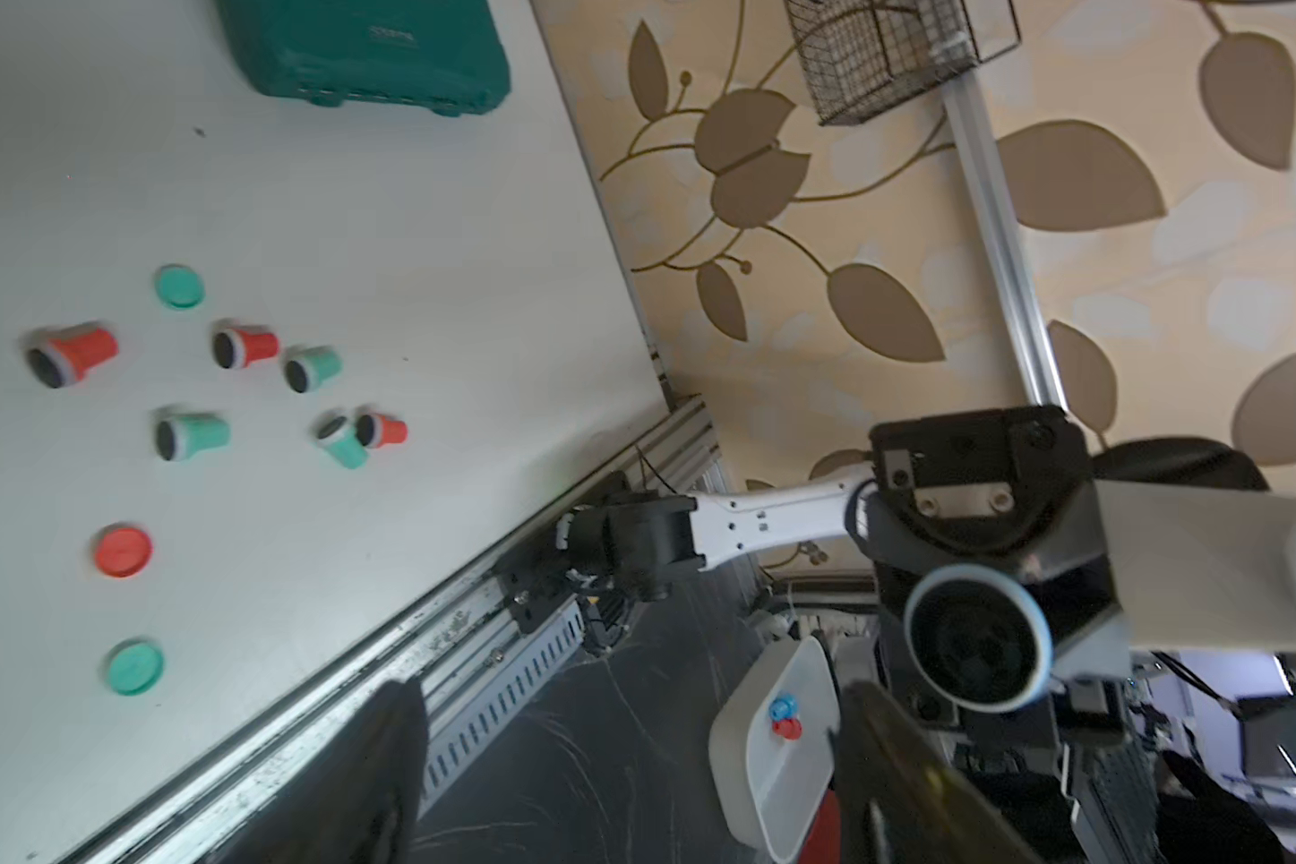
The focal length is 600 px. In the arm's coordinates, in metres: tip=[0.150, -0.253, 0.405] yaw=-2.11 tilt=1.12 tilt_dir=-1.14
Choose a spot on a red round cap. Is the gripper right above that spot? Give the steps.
Red round cap: pixel (124, 547)
Where the gripper would land: (89, 646)
Error right in the picture ≈ 0.002 m
Error up in the picture ≈ 0.050 m
Picture right, in the arm's axes = (cos(yaw), sin(yaw)) = (cos(-2.11), sin(-2.11)) = (-0.513, -0.858)
Picture up, in the arm's axes = (-sin(yaw), cos(yaw)) = (0.858, -0.513)
Move = error right × picture right + error up × picture up = 0.002 × (-0.513, -0.858) + 0.050 × (0.858, -0.513) = (0.042, -0.027) m
New position = tip + move = (0.150, -0.253) + (0.042, -0.027) = (0.192, -0.280) m
Distance to move = √(0.042² + (-0.027)²) = 0.050 m
Lined up (within 0.02 m)? 0.050 ≥ 0.02, so no
